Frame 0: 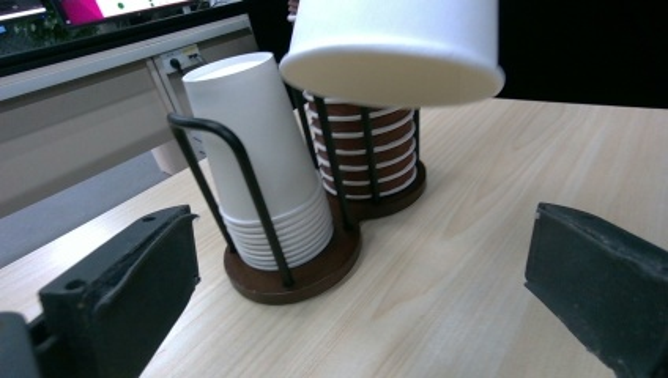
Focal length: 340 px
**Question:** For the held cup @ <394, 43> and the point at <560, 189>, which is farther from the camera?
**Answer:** point at <560, 189>

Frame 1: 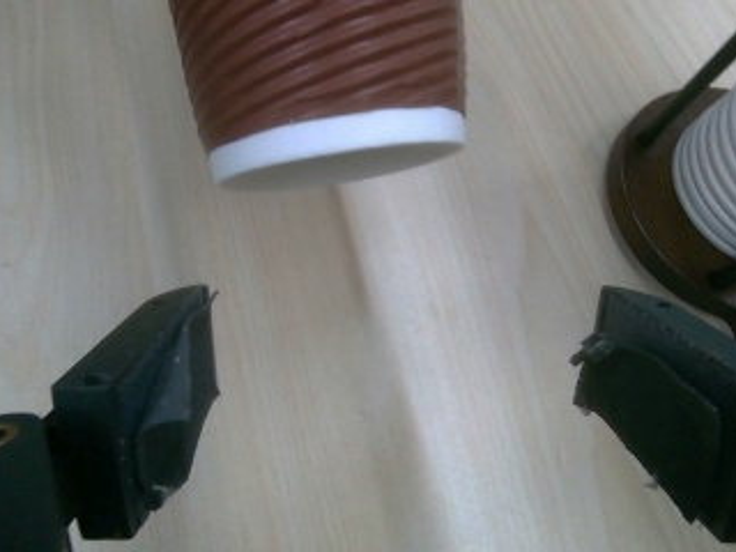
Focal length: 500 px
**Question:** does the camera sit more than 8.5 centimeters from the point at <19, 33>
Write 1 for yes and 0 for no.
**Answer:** 1

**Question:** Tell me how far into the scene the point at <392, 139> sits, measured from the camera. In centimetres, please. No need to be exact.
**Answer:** 10

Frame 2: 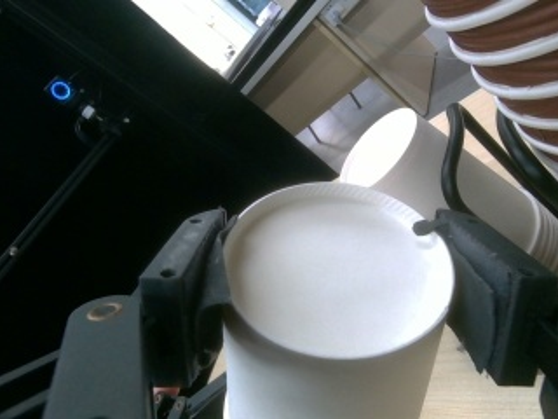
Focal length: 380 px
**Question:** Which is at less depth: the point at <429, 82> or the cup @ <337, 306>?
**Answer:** cup @ <337, 306>

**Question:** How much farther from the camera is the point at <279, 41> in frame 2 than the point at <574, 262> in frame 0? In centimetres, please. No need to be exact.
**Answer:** 103

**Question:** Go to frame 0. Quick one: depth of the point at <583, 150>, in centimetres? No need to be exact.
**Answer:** 31

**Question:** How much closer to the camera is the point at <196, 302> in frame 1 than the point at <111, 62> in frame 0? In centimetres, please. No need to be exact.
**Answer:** 118

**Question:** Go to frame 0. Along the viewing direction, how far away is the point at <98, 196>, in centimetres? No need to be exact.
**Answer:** 193

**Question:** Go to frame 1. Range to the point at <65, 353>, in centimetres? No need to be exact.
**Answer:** 17

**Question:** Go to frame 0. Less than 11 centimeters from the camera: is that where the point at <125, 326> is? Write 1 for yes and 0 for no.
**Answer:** 1

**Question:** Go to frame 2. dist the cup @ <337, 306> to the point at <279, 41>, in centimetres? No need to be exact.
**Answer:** 114

